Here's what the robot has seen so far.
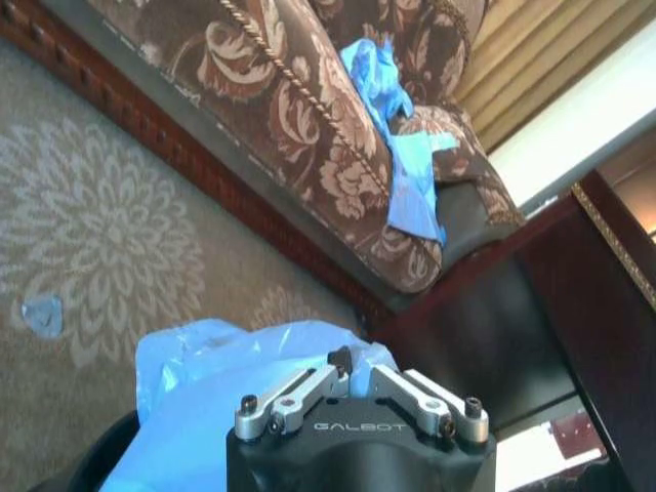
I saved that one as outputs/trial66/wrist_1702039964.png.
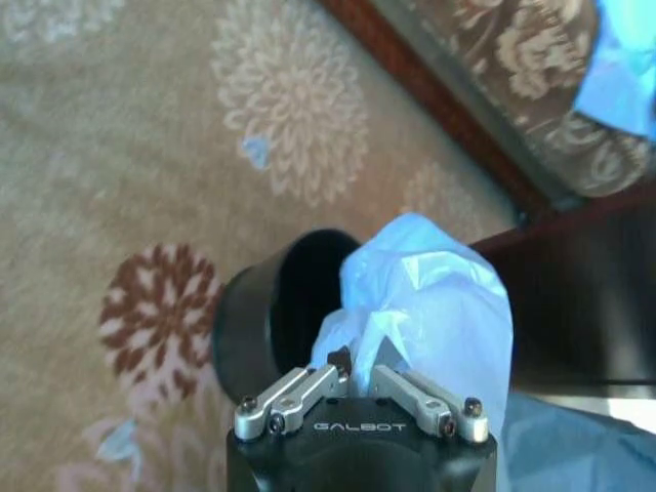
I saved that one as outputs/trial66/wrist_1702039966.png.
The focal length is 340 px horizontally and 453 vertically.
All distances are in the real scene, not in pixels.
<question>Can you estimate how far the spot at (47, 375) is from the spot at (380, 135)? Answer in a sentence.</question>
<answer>Taking depth into account, the spot at (380, 135) and the spot at (47, 375) are 83.1 cm apart.</answer>
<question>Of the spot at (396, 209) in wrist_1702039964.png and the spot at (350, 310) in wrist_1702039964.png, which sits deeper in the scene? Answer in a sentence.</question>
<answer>Between the spot at (350, 310) in wrist_1702039964.png and the spot at (396, 209) in wrist_1702039964.png, the one that lies farther from the camera is the spot at (350, 310) in wrist_1702039964.png.</answer>
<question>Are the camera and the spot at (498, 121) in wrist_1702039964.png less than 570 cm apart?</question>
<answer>Yes.</answer>
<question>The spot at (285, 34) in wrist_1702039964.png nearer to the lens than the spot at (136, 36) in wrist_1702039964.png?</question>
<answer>No.</answer>
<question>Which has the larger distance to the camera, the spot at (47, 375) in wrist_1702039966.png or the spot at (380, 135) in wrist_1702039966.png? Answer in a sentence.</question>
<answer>When the spot at (47, 375) in wrist_1702039966.png and the spot at (380, 135) in wrist_1702039966.png are compared by camera distance, the farther is the spot at (380, 135) in wrist_1702039966.png.</answer>
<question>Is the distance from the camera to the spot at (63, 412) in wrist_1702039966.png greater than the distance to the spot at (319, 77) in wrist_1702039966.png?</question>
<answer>No.</answer>
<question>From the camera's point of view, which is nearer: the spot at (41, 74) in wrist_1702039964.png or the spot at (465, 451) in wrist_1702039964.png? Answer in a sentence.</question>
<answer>Of the spot at (41, 74) in wrist_1702039964.png and the spot at (465, 451) in wrist_1702039964.png, the one in front from the camera's view is the spot at (465, 451) in wrist_1702039964.png.</answer>
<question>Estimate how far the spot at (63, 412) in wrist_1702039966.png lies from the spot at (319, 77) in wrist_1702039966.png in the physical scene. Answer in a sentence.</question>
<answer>From the spot at (319, 77) in wrist_1702039966.png to the spot at (63, 412) in wrist_1702039966.png it is 73.7 cm.</answer>
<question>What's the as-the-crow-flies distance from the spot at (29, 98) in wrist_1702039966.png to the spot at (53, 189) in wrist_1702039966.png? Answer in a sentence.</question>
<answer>The estimated distance from the spot at (53, 189) in wrist_1702039966.png to the spot at (29, 98) in wrist_1702039966.png is 11.1 cm.</answer>
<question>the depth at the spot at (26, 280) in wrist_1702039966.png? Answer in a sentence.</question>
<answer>The camera sees the spot at (26, 280) in wrist_1702039966.png at a depth of 47.6 cm.</answer>
